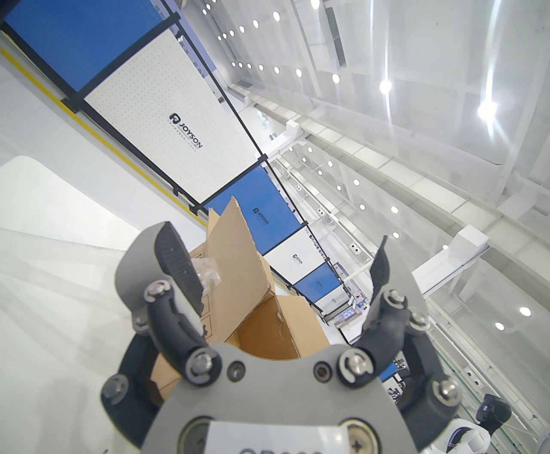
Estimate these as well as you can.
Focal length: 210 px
### Determine whether the point at x=431, y=61 is located at a distance greater than 27 feet from the camera. Answer yes or no.
No.

### In this picture, how far from the camera is the point at x=422, y=251?
23.0 feet.

### is the point at x=459, y=94 nearer to camera compared to the point at x=449, y=349
Answer yes or no.
Yes.

### What is the distance between the camera and the point at x=74, y=62?
4.7 feet.

